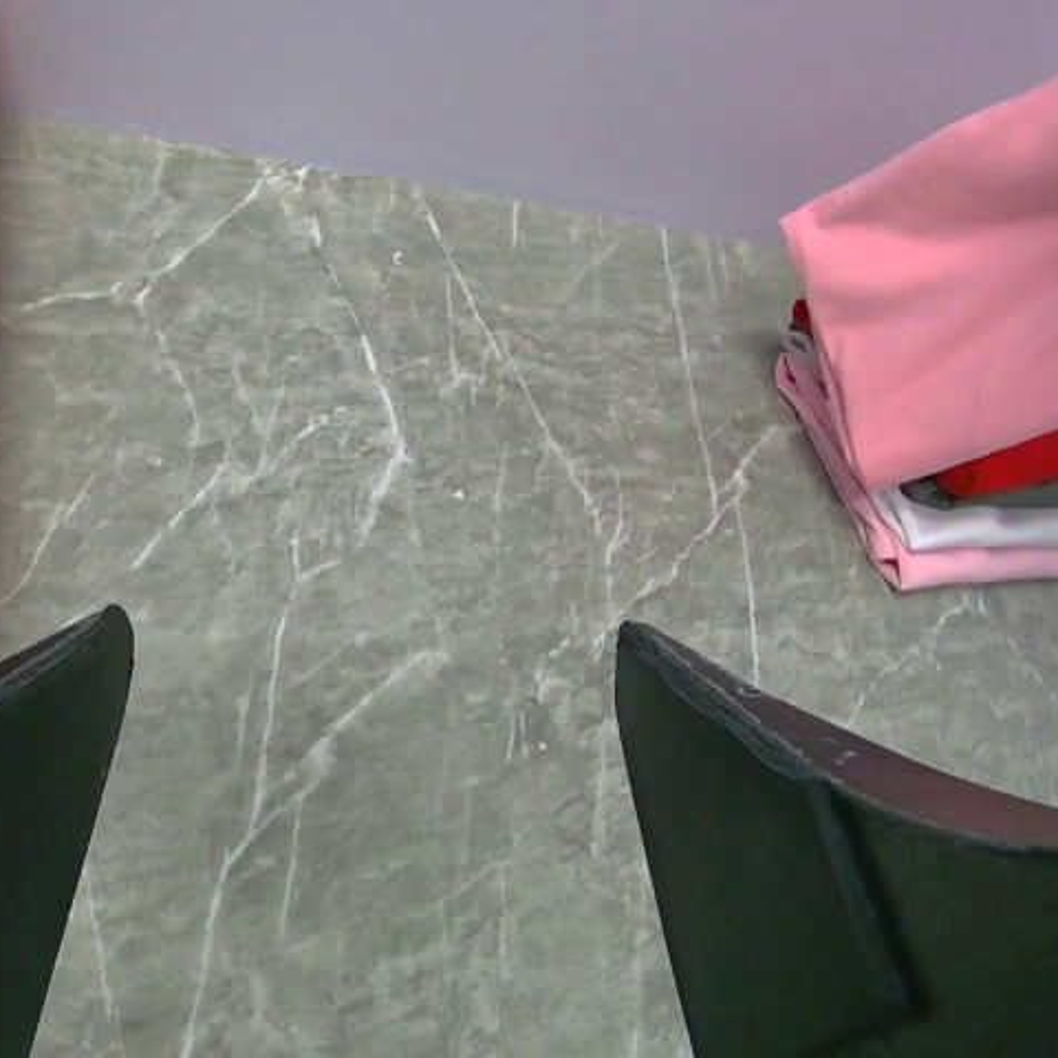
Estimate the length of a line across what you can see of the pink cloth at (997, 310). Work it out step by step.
True span ≈ 19.2 cm
Opposite edges: (936, 136), (1041, 433)
Apparent span = √((1041 − 936)² + (433 − 136)²) = 315 px
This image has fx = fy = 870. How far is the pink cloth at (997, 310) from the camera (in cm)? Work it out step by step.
Depth = focal length × true span / apparent span = 870 × 19.2 / 315 = 53.0 cm
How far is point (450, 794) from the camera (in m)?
0.425
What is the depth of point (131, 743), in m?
0.385
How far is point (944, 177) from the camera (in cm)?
51.4
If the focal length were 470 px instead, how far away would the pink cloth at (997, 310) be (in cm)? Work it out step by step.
Depth = focal length × true span / apparent span = 470 × 19.2 / 315 = 28.6 cm
